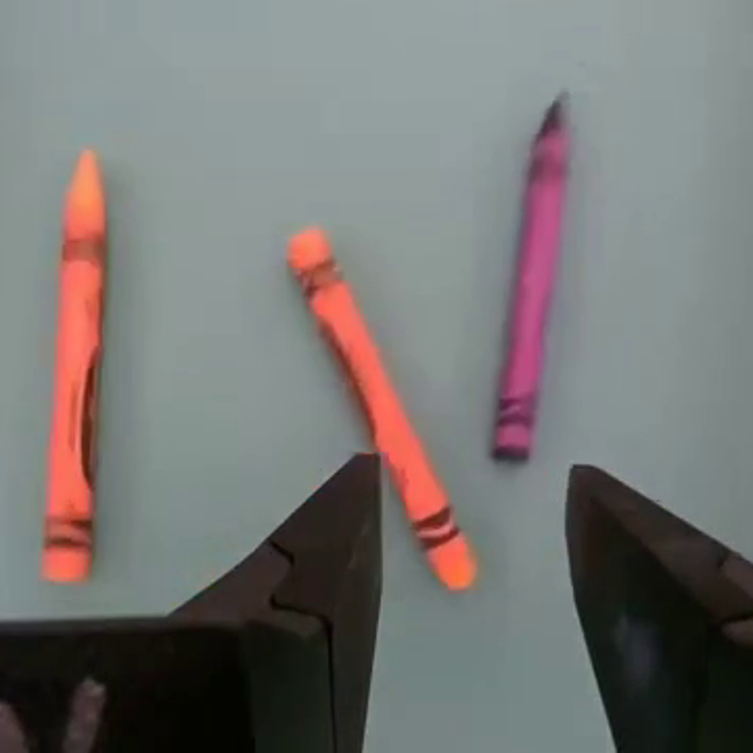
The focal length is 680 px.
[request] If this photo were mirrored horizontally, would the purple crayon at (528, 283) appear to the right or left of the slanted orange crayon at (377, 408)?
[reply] Left
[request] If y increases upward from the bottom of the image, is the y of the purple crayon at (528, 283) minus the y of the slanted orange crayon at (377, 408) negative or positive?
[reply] Positive
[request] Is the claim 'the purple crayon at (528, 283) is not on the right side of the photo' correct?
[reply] No
